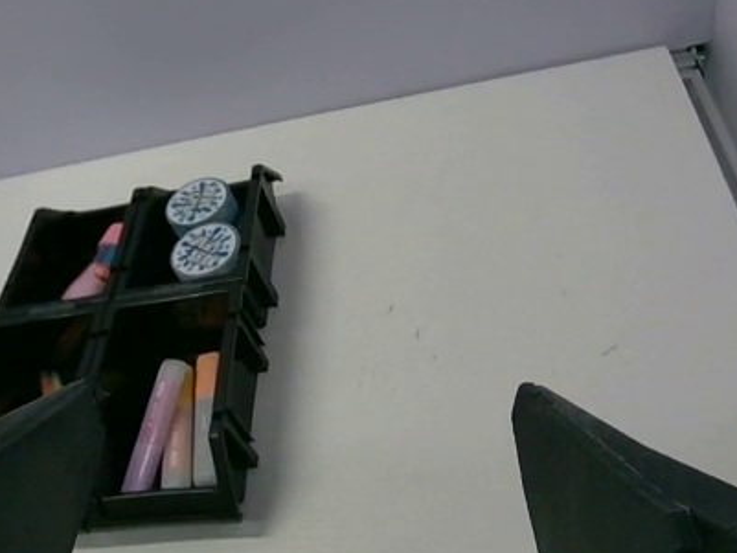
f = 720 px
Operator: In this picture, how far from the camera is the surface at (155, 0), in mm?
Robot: 731
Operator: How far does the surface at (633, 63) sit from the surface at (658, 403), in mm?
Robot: 400
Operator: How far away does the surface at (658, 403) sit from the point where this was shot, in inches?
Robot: 20.1
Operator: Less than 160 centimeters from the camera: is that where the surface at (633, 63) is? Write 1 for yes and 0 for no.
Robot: 1
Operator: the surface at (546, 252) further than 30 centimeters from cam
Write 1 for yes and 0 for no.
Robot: 1
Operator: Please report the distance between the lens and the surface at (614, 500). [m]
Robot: 0.097
